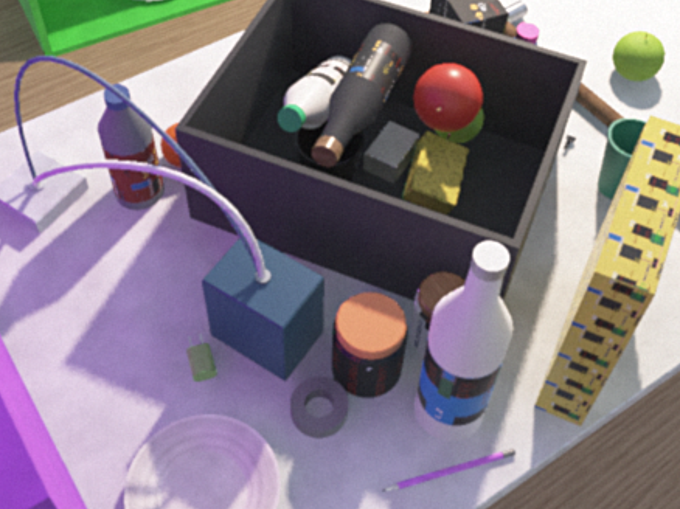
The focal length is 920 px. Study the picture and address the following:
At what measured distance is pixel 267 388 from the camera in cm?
103.3

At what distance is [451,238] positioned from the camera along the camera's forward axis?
97.3cm

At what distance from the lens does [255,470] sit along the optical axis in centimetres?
97.0

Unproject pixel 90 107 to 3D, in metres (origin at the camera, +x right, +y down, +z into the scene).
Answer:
(-0.345, -0.203, 1.261)

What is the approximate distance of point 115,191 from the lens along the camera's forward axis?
1151 mm

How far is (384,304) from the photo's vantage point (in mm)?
975

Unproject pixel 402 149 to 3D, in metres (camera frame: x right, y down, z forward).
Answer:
(0.081, -0.136, 1.184)

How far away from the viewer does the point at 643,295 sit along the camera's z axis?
79.7 centimetres

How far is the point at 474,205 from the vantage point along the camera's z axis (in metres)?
1.179

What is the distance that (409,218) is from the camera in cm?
97.5

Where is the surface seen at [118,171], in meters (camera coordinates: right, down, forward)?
(-0.267, -0.100, 1.103)

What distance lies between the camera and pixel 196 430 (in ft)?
3.243
